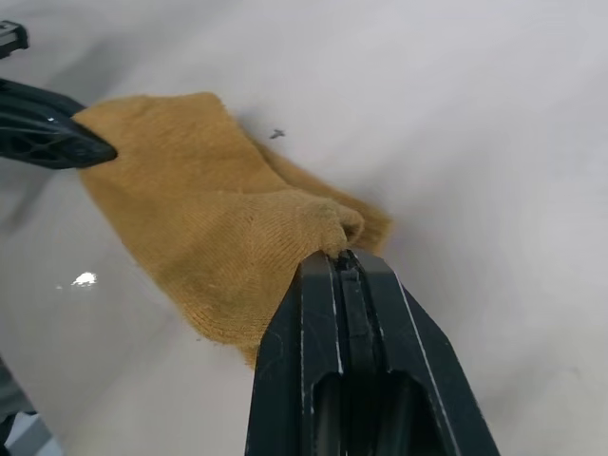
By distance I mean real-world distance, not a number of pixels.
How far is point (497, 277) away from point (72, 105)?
0.685 feet

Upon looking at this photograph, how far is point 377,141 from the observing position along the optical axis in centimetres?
19.8

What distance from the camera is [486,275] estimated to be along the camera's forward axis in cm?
15.7

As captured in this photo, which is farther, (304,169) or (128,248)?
(304,169)

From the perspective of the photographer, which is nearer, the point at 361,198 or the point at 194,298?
the point at 194,298

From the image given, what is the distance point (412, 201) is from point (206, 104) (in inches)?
4.25

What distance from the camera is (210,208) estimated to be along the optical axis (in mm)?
147

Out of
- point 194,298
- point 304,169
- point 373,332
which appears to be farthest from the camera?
point 304,169

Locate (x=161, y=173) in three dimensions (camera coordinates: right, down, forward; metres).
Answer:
(-0.061, -0.025, 0.166)

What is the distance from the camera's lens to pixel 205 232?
140 mm

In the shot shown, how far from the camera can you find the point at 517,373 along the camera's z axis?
0.14 meters

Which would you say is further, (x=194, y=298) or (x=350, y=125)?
(x=350, y=125)

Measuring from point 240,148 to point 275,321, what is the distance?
0.12 m

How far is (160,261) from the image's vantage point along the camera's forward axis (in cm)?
14.2

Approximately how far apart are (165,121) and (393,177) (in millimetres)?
112

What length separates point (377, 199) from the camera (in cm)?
18.3

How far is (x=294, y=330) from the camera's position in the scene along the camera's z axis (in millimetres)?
65

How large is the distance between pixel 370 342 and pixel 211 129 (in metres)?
0.14

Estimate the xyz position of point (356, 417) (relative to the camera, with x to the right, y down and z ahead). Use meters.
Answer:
(0.010, 0.031, 0.061)

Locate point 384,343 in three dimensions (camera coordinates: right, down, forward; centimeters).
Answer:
(1.4, 1.9, 6.1)

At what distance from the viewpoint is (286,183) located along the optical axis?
178 mm

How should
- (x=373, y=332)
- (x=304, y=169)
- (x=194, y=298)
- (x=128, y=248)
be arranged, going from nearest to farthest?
(x=373, y=332) < (x=194, y=298) < (x=128, y=248) < (x=304, y=169)

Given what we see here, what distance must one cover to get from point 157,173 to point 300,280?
11.7cm
